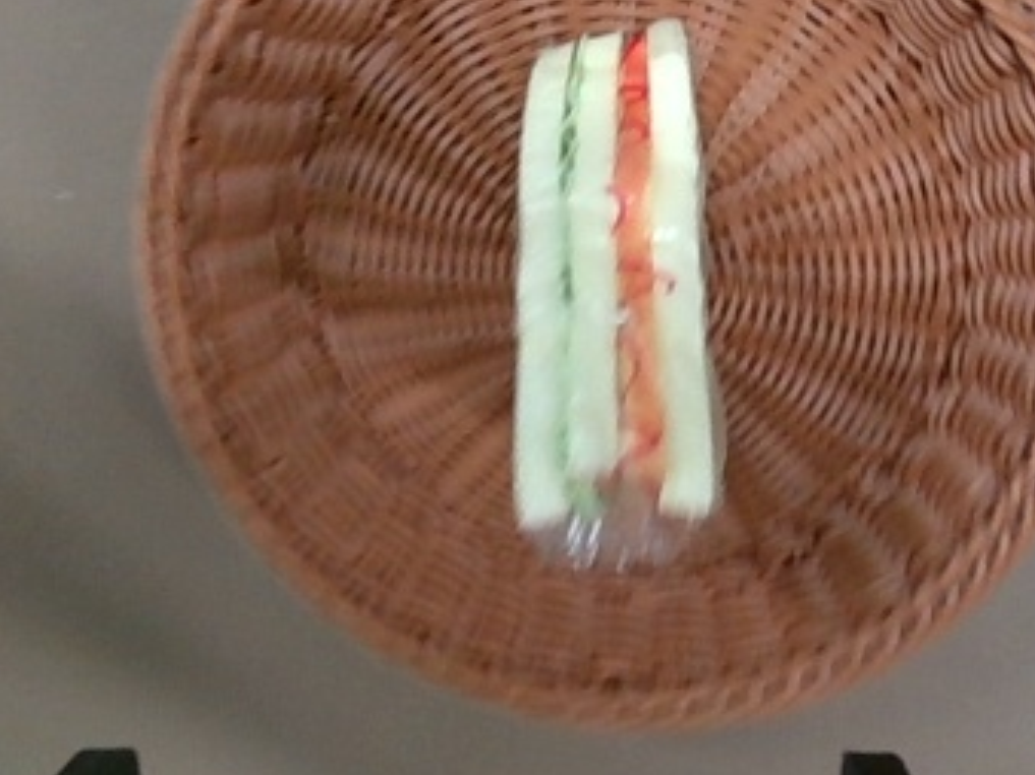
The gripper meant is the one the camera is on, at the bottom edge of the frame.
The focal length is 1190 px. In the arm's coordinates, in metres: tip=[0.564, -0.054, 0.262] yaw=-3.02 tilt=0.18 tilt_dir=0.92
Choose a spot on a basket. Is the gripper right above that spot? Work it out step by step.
Basket: pixel (908, 129)
Spot straight below the gripper: (605, 441)
Error right in the picture ≈ 0.084 m
Error up in the picture ≈ 0.066 m
Picture right, in the arm's axes = (cos(yaw), sin(yaw)) = (cos(-3.02), sin(-3.02)) = (-0.993, -0.121)
Picture up, in the arm's axes = (-sin(yaw), cos(yaw)) = (0.121, -0.993)
Move = error right · picture right + error up · picture up = 0.084 · (-0.993, -0.121) + 0.066 · (0.121, -0.993) = (-0.075, -0.076) m
Goal = tip + move = (0.564, -0.054) + (-0.075, -0.076) = (0.489, -0.130) m
Length of the move = √((-0.075)² + (-0.076)²) = 0.107 m
Lined up (within 0.02 m)? 0.107 ≥ 0.02, so no
